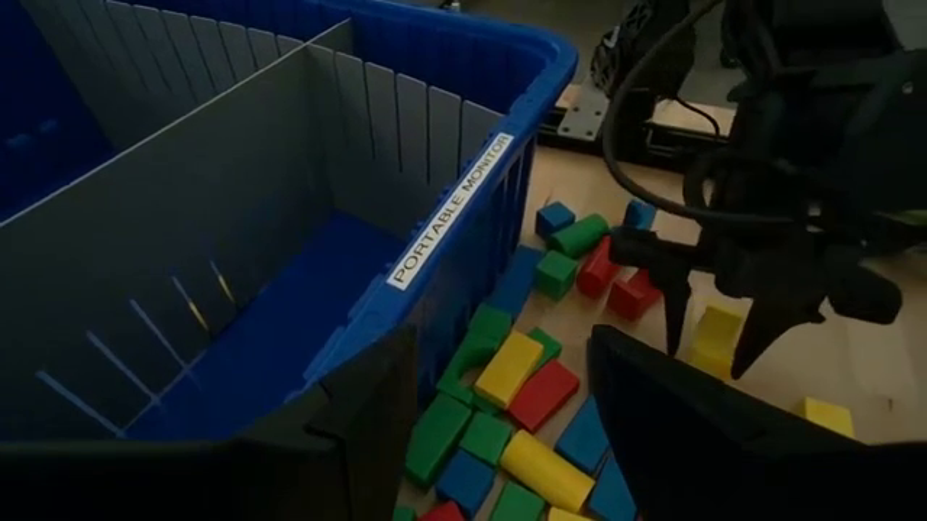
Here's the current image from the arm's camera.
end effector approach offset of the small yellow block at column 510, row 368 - 8.7 inches
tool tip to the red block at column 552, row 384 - 11.0 inches
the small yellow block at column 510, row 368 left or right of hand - right
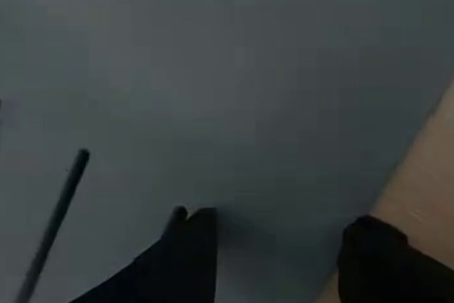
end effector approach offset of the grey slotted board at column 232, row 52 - 0.8 inches
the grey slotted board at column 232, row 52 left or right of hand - left
